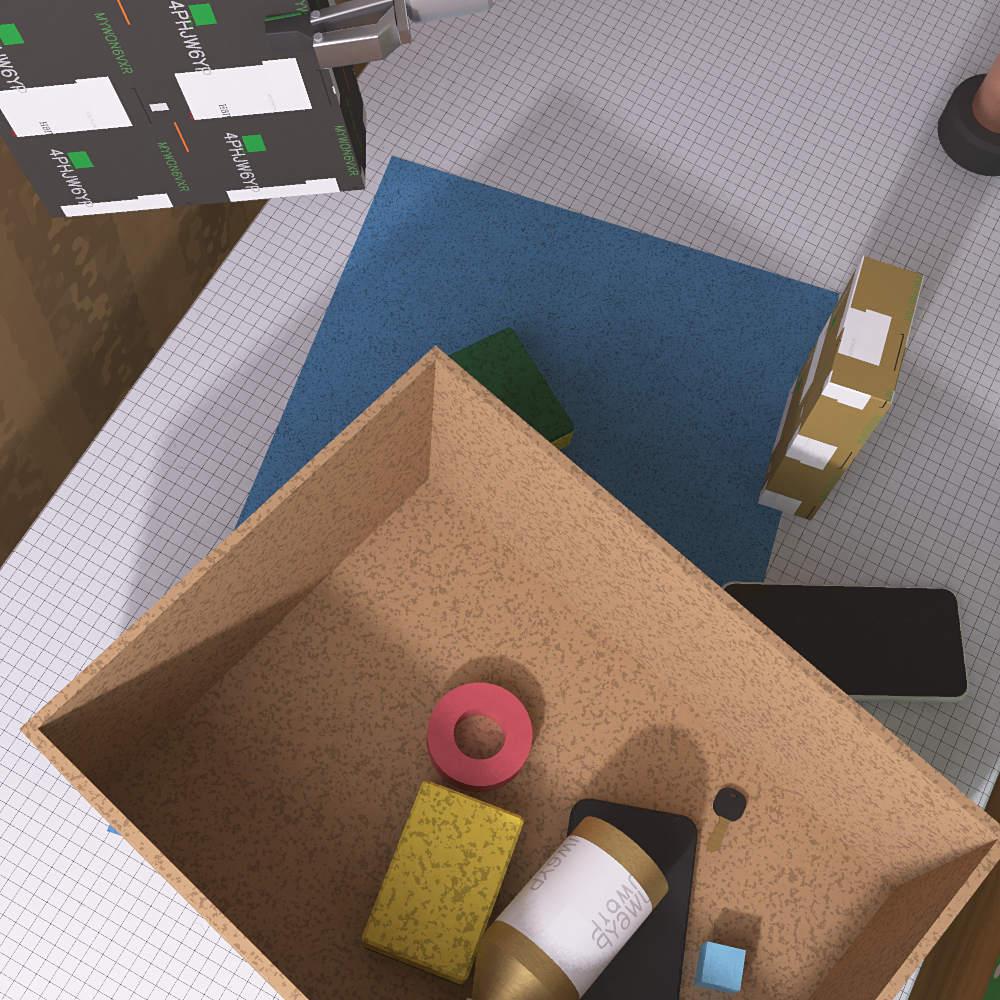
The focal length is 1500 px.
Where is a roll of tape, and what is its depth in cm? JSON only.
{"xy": [491, 708], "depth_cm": 91.3}
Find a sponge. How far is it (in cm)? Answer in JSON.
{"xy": [442, 882], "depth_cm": 85.5}
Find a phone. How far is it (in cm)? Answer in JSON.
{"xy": [869, 636], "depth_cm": 96.1}
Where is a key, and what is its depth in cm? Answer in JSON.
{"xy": [725, 814], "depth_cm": 91.3}
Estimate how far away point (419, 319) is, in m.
1.038
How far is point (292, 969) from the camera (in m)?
0.865
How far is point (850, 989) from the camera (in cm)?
79.0
